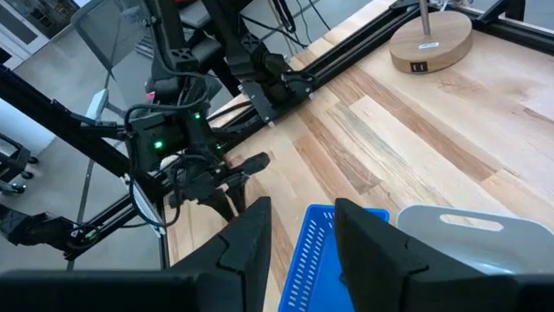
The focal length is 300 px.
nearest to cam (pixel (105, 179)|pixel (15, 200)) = pixel (105, 179)
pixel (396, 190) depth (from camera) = 0.45 m
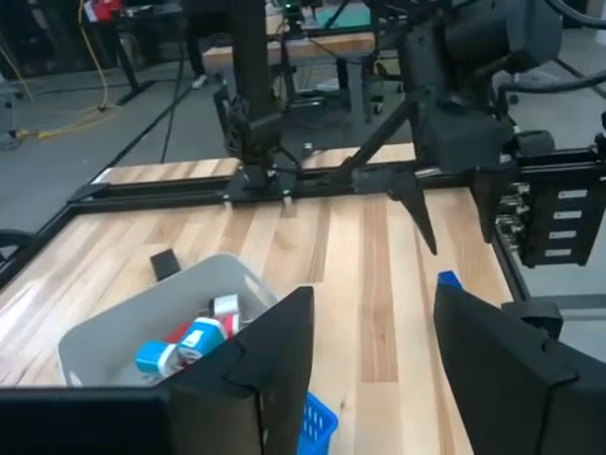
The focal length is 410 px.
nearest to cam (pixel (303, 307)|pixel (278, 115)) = pixel (303, 307)
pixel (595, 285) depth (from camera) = 1.54 m
